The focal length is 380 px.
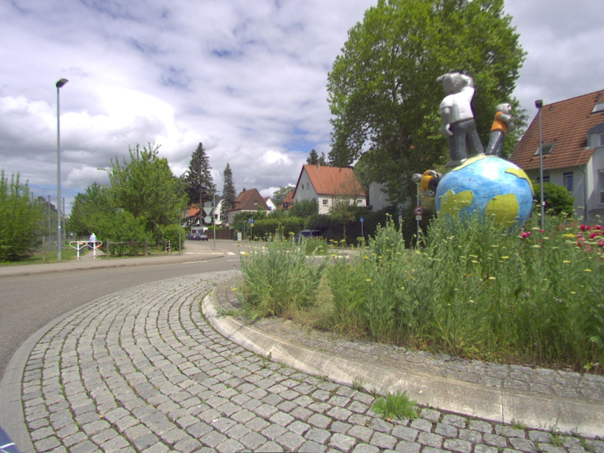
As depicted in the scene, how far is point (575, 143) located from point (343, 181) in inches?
1215

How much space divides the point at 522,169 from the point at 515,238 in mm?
3158

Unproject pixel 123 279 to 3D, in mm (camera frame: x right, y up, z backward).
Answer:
(-5859, -1695, -11974)

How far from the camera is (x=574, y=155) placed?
89.6 feet

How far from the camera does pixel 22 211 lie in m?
15.1

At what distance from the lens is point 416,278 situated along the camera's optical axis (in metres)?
4.22

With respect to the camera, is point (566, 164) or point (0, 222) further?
point (566, 164)

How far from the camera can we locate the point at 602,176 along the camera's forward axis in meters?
26.6

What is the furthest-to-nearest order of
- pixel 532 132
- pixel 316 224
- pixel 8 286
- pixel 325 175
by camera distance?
pixel 325 175 > pixel 316 224 > pixel 532 132 > pixel 8 286

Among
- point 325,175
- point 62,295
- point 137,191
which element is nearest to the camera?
point 62,295

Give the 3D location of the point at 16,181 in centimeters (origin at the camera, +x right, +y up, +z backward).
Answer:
(-1223, 189, -1529)

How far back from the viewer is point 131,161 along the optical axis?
22585mm

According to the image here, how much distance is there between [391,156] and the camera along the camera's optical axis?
1617 inches

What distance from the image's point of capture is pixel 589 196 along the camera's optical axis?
86.3 ft

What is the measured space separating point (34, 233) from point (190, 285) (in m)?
13.0

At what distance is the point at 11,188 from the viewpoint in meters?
15.6

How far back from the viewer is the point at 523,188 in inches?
296

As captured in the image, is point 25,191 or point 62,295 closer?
point 62,295

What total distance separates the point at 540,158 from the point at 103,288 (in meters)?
21.3

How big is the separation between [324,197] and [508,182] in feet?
167

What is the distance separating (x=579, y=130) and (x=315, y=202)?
33.6 m

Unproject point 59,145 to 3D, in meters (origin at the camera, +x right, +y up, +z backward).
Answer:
(-11.36, 3.71, -16.87)

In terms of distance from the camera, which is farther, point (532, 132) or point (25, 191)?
point (532, 132)
